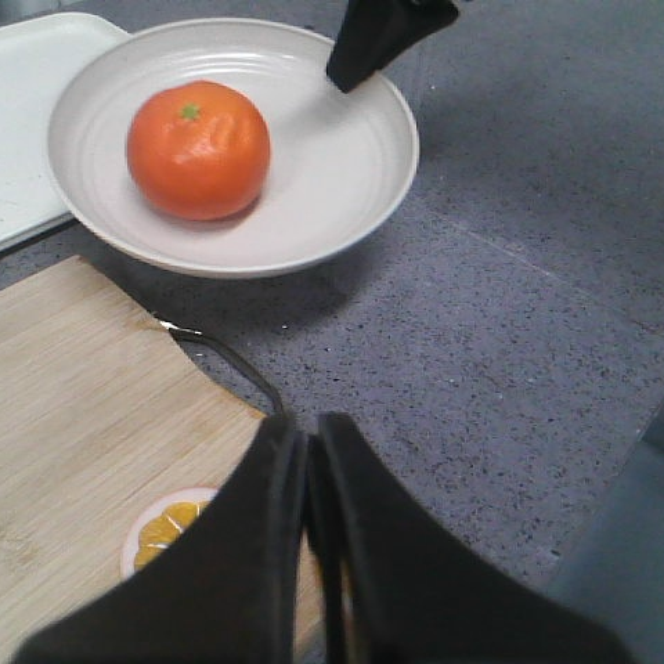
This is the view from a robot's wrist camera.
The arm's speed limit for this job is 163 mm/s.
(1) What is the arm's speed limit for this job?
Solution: 163 mm/s
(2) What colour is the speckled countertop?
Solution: The countertop is dark grey.
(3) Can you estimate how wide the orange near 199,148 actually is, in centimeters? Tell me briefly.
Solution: Somewhere near 7.2 cm.
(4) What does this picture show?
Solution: A dark gripper reaches over a speckled grey counter with a wooden board and a pale dish holding a round orange-red fruit, while another dark gripper is at the dish's rim.
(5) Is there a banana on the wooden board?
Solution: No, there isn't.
